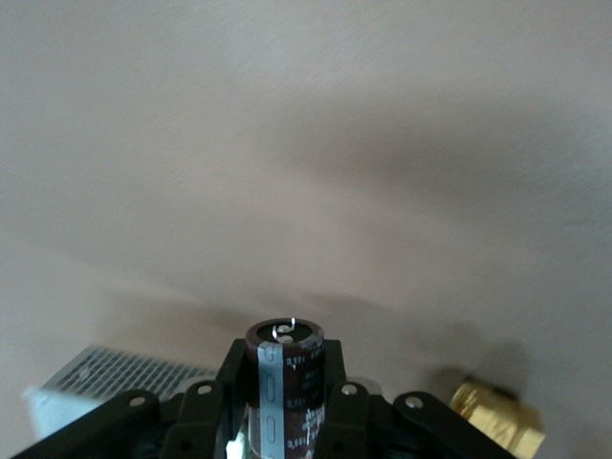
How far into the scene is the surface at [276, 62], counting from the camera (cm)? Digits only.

15.7

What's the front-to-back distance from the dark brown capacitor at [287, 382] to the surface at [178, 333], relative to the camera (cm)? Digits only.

8.7

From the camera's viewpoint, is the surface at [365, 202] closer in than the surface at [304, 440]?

No

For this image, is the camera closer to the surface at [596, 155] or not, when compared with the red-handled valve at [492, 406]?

Yes

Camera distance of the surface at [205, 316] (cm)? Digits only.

21.0

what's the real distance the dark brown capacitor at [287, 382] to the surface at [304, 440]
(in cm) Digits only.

2.5

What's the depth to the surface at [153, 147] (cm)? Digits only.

18.1

